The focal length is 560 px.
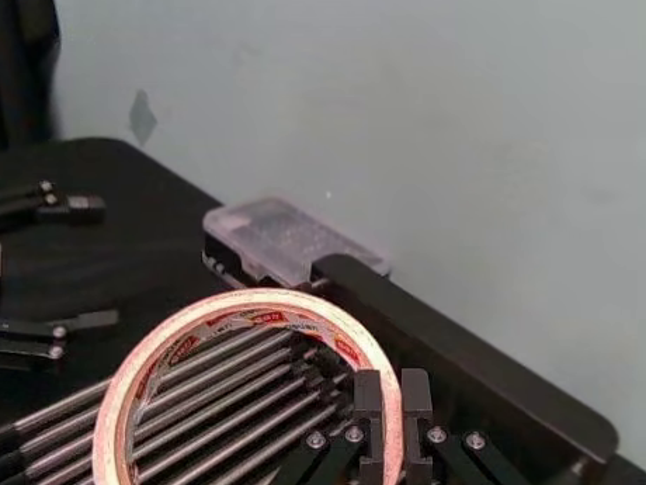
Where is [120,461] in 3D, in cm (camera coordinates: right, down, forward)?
(-5.8, 6.3, 16.8)

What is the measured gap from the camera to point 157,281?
19.87 inches

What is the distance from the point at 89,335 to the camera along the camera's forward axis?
0.284 m

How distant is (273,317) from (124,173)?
1.832 feet

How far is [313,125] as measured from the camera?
50.8cm

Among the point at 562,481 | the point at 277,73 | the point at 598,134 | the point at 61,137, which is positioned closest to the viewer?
the point at 562,481

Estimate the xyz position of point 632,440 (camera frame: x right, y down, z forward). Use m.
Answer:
(0.209, 0.134, 0.361)

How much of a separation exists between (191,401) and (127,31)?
0.544 metres

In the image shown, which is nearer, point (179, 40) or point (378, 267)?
point (378, 267)

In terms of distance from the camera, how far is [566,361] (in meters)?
0.381

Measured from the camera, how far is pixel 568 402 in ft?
0.950

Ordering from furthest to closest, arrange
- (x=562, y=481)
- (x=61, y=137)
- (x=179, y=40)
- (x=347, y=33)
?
1. (x=61, y=137)
2. (x=179, y=40)
3. (x=347, y=33)
4. (x=562, y=481)

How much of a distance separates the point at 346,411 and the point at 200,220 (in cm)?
30.8

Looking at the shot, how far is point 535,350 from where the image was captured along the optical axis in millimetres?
398

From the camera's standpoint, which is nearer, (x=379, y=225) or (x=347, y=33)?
(x=347, y=33)

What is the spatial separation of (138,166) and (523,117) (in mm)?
516

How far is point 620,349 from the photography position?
0.348 metres

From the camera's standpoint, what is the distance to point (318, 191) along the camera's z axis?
52.9 cm

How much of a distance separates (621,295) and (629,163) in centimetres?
8.5

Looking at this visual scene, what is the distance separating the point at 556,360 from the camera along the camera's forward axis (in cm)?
38.7

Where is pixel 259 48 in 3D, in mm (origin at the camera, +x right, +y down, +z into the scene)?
(-61, -188, 533)

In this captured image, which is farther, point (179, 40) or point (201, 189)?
point (201, 189)
